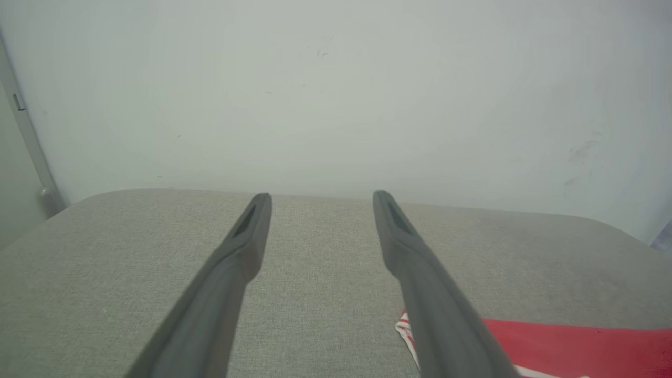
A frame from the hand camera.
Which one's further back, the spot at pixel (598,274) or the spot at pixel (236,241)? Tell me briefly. I think the spot at pixel (598,274).
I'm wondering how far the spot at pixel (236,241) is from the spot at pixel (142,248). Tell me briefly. Just about 330 mm.
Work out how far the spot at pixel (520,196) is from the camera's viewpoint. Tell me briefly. Roughly 738 mm from the viewpoint.
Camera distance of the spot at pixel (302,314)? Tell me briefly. I'd say 260 mm.
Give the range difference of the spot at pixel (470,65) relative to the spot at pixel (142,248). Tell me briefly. 250 mm.
